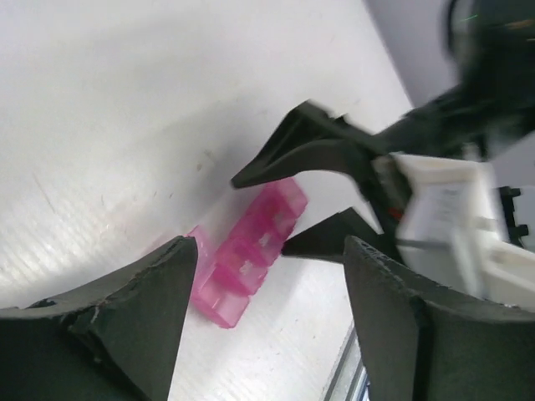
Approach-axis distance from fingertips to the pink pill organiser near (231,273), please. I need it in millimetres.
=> 29 mm
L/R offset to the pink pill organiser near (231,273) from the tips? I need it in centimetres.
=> 2.7 cm to the left
